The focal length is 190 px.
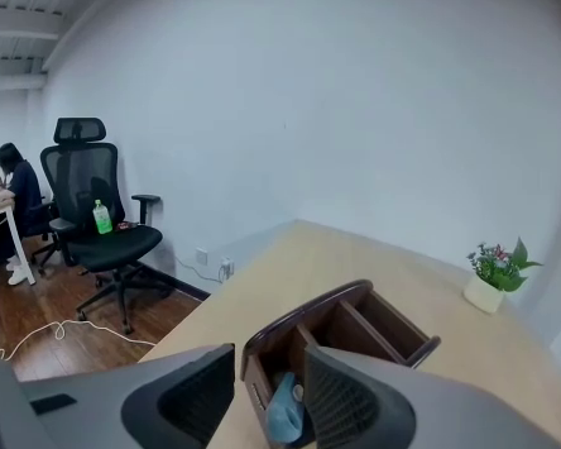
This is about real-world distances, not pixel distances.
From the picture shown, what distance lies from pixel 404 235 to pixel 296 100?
2.399 ft

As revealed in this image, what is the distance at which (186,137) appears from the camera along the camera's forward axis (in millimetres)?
943

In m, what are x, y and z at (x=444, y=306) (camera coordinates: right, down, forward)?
(0.418, 0.193, 0.372)

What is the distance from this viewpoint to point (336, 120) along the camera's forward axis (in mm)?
726

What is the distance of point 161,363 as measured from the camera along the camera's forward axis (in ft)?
0.20

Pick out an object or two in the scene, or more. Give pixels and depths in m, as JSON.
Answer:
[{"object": "dark wood organiser", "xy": [356, 313], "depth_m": 0.164}, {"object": "tabletop", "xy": [413, 259], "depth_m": 0.653}]

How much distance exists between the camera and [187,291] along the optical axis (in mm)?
1283

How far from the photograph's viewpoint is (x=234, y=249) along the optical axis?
1.04 metres

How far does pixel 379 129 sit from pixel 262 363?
0.84 meters

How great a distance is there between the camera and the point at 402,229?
75.0 centimetres

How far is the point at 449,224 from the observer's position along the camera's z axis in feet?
2.21

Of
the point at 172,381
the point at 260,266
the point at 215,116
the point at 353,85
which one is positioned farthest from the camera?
the point at 215,116

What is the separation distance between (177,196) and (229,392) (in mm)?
1179

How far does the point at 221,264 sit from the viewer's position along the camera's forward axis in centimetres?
110.3

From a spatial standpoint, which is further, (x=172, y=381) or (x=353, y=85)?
(x=353, y=85)

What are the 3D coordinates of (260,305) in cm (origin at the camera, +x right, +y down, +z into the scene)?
(-3.3, 13.7, 30.4)

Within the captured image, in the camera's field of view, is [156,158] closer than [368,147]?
No

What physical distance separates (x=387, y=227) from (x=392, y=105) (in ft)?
1.61
